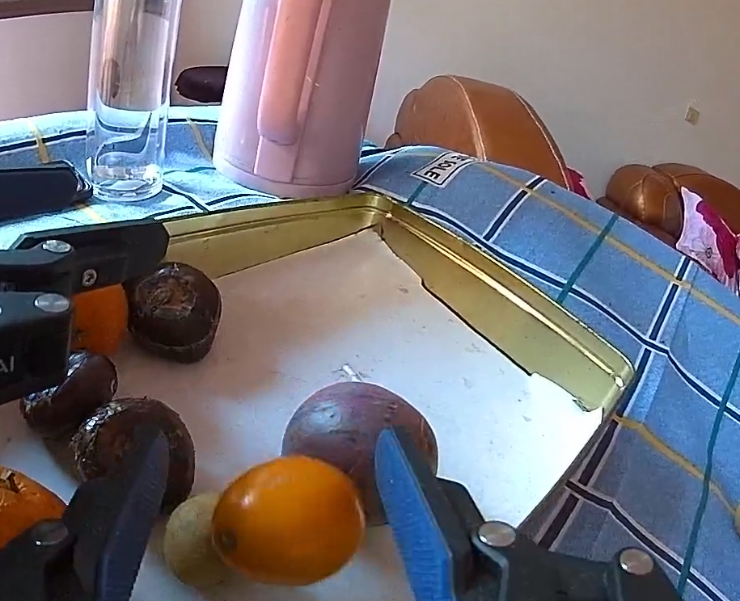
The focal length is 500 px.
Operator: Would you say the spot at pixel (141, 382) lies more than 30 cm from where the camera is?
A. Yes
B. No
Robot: B.
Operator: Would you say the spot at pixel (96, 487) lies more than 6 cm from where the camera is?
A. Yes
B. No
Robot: A.
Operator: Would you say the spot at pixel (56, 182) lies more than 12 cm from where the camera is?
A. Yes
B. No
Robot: A.
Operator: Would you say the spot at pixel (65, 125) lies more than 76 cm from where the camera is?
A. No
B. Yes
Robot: A.
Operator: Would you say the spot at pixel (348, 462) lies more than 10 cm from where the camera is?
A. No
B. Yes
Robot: B.
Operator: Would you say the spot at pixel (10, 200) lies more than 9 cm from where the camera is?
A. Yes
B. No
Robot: A.
